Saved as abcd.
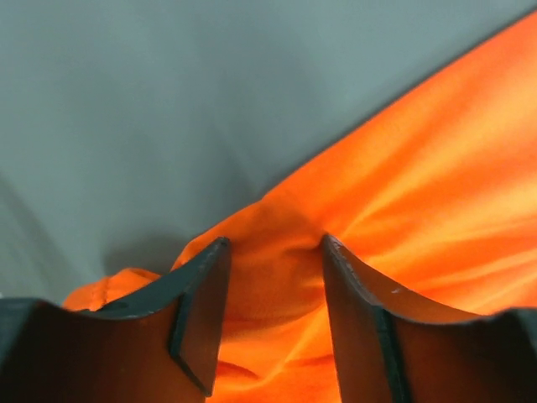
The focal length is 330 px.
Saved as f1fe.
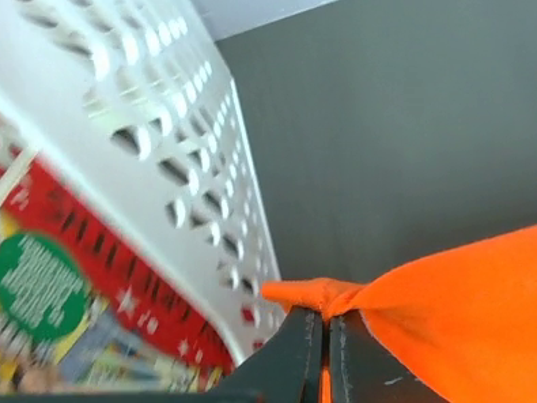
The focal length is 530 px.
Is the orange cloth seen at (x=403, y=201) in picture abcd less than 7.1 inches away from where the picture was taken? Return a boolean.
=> True
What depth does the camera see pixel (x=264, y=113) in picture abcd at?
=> 5.5 inches
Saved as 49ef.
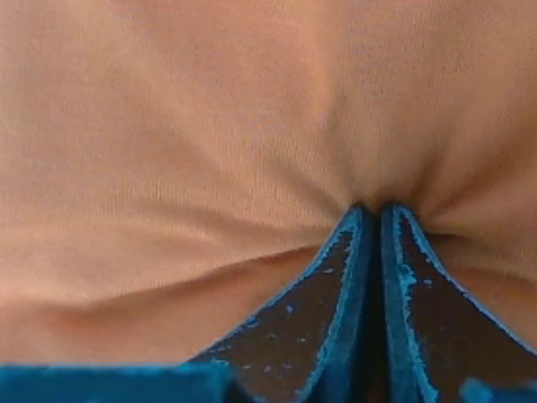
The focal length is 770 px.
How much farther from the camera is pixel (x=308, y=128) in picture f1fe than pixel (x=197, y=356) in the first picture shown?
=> 7.4 inches
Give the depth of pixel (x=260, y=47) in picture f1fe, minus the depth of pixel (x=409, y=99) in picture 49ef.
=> 6.4 inches
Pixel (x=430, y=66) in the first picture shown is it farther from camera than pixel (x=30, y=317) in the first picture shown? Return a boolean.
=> True
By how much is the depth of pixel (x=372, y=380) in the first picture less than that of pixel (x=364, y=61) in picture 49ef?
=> 2.3 inches
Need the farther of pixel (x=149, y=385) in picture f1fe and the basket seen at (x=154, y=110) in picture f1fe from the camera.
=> Pixel (x=149, y=385) in picture f1fe
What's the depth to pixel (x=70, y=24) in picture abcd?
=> 5.1 inches
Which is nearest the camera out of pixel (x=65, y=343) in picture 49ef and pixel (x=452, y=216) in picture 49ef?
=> Pixel (x=452, y=216) in picture 49ef
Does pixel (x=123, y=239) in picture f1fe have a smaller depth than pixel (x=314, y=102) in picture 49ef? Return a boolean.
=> False
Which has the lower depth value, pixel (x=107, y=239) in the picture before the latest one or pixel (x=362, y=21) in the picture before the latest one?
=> Pixel (x=107, y=239) in the picture before the latest one
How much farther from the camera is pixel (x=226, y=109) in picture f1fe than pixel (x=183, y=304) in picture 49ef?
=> 3.4 inches
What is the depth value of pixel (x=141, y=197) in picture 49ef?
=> 6.0 inches
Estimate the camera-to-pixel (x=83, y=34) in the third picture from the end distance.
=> 5.1 inches
